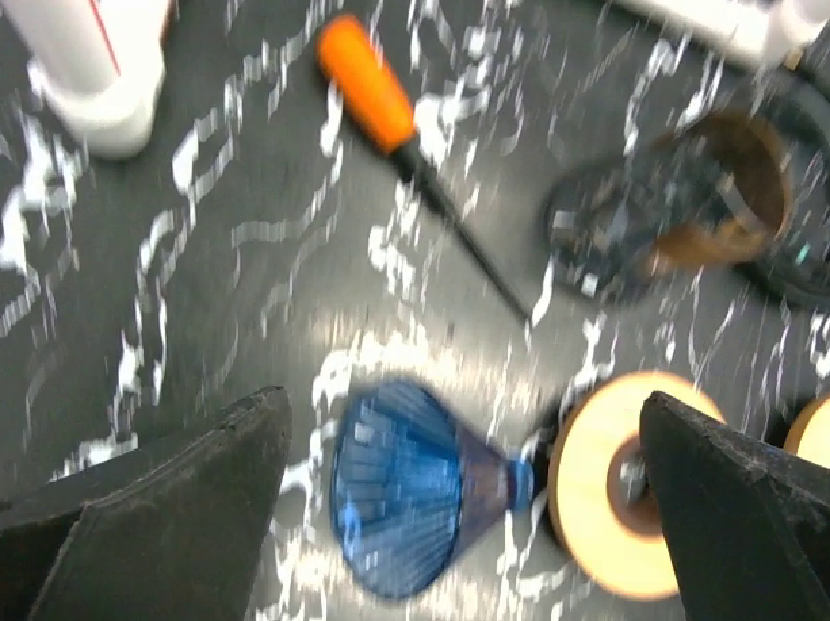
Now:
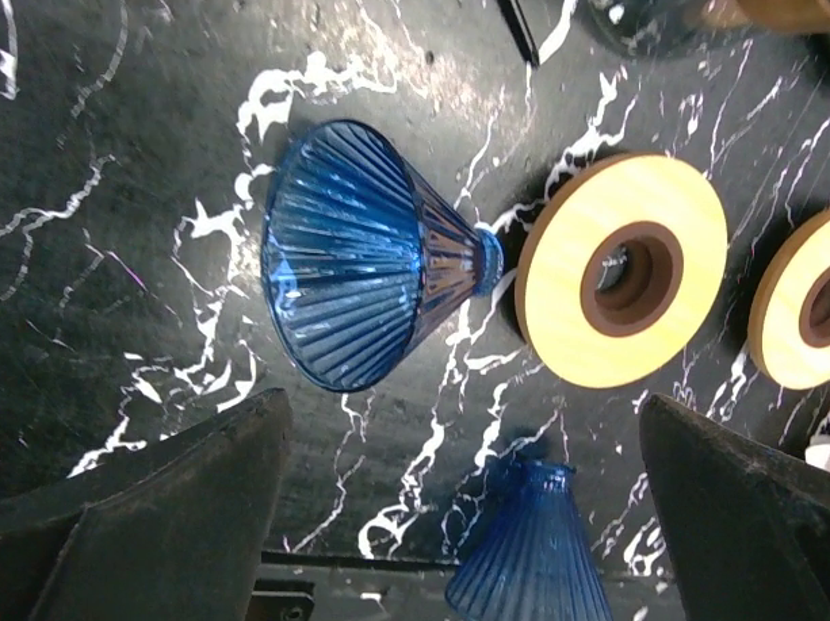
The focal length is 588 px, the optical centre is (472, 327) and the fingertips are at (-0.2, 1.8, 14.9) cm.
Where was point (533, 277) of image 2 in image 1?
[562, 491]
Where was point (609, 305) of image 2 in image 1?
[642, 513]
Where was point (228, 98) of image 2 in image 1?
[304, 379]
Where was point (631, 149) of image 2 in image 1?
[624, 373]
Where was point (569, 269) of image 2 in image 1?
[593, 480]
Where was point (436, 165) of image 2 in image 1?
[465, 411]
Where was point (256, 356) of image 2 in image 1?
[327, 598]
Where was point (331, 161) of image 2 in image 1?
[384, 410]
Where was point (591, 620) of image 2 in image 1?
out of view
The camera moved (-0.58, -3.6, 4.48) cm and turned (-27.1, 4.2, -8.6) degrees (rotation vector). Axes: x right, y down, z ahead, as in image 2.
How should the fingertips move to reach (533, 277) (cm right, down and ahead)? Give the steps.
In image 1: (562, 491)
Lens distortion: small
With the camera's turn undone = (562, 491) rotated by (27.1, -4.2, 8.6) degrees = (512, 216)
Parallax in y = 216 - 277 = -61 px
Pixels from centre = 216 - 327 = -111 px
Depth = (focal length · move down - pixels from centre · move ahead) / parallax = (588 · (-3.6) - (-111) · 4.48) / (-61) = (-2116.8 - (-497.28)) / (-61) = -1619.52 / (-61) = 26.5 cm
Right of the camera = (x - centre x) · depth / focal length = (533 - 472) · 26.5 / 588 = 2.7 cm
Down from the camera = (y - centre y) · depth / focal length = (277 - 327) · 26.5 / 588 = -2.3 cm
From the fingertips = (right, down, depth) - fingertips = (2.7, -2.3, 26.5) - (-0.2, 1.8, 14.9) = (2.9, -4.1, 11.6) cm
Between the fingers? no
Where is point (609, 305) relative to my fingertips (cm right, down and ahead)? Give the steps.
In image 1: (642, 513)
Lens distortion: small
With the camera's turn undone = (642, 513) rotated by (27.1, -4.2, 8.6) degrees = (582, 247)
Parallax in y = 247 - 305 = -58 px
Pixels from centre = 247 - 327 = -80 px
Depth = (focal length · move down - pixels from centre · move ahead) / parallax = (588 · (-3.6) - (-80) · 4.48) / (-58) = (-2116.8 - (-358.4)) / (-58) = -1758.4 / (-58) = 30.3 cm
Right of the camera = (x - centre x) · depth / focal length = (609 - 472) · 30.3 / 588 = 7.1 cm
Down from the camera = (y - centre y) · depth / focal length = (305 - 327) · 30.3 / 588 = -1.1 cm
From the fingertips = (right, down, depth) - fingertips = (7.1, -1.1, 30.3) - (-0.2, 1.8, 14.9) = (7.3, -2.9, 15.4) cm
Between the fingers? no
